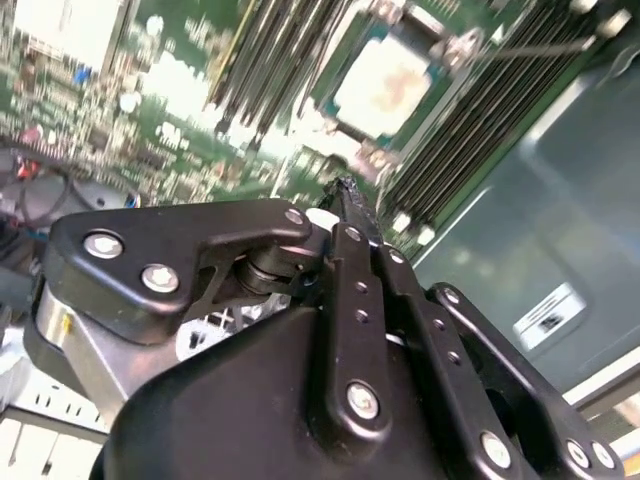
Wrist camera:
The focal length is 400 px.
Question: In this picture, how far from the camera is the spot at pixel 371,456 (millimeters)? No need to be exact. Write numbers in words.
Answer: Sixty-two millimetres.

Question: I need to know which of the spot at pixel 277,382 and the spot at pixel 33,57 is farther from the camera.
Answer: The spot at pixel 33,57.

Question: What's the range from the camera to the spot at pixel 380,159 (millimeters)? No need to be exact. Write numbers in words.
Answer: Two hundred forty-five millimetres.

Question: Compute the depth of the cpu seen at 386,85 in camera coordinates. (in millimeters) No need to be exact. Write numbers in words.
Answer: Two hundred nineteen millimetres.

